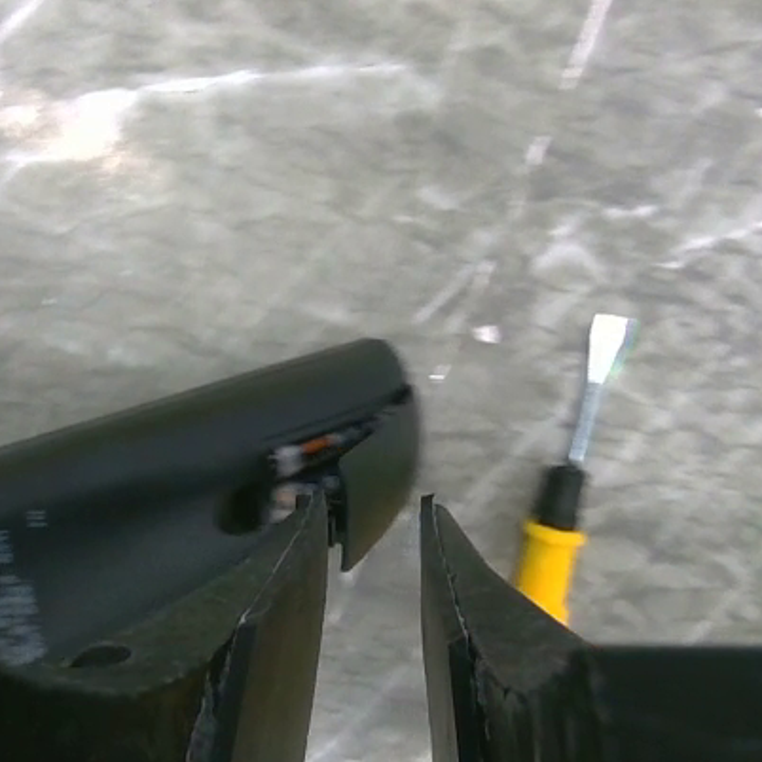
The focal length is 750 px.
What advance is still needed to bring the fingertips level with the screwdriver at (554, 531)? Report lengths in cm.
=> 4.3
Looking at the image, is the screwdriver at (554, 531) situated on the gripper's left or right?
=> right
